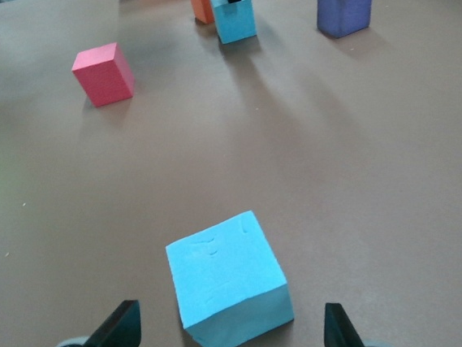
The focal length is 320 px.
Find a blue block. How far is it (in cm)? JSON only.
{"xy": [235, 23], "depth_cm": 50.1}
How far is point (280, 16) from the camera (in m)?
0.558
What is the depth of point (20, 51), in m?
0.668
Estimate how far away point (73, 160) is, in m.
0.380
